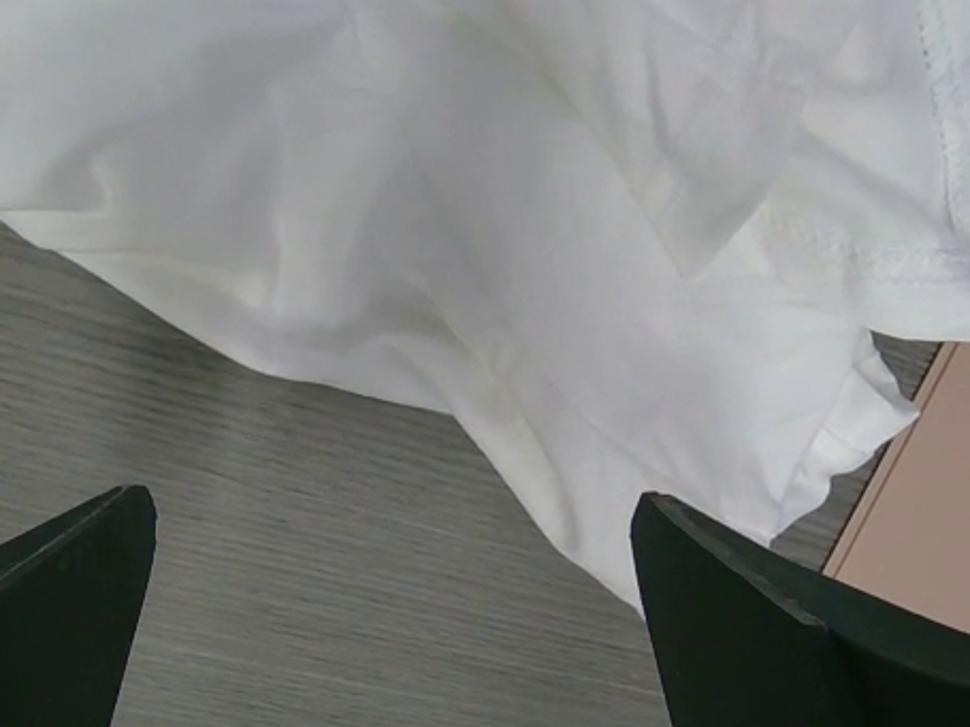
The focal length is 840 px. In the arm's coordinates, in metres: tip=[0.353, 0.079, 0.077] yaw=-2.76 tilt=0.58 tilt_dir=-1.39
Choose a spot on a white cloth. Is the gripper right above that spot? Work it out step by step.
White cloth: pixel (583, 175)
Where the gripper would land: (361, 406)
Offset right in the picture ≈ 0.045 m
Offset up in the picture ≈ 0.056 m
Picture right, in the arm's axes = (cos(yaw), sin(yaw)) = (cos(-2.76), sin(-2.76)) = (-0.928, -0.372)
Picture up, in the arm's axes = (-sin(yaw), cos(yaw)) = (0.372, -0.928)
Move = offset right × picture right + offset up × picture up = 0.045 × (-0.928, -0.372) + 0.056 × (0.372, -0.928) = (-0.021, -0.069) m
New position = tip + move = (0.353, 0.079) + (-0.021, -0.069) = (0.332, 0.010) m
Distance to move = √((-0.021)² + (-0.069)²) = 0.072 m
Lined up (within 0.02 m)? 0.072 ≥ 0.02, so no
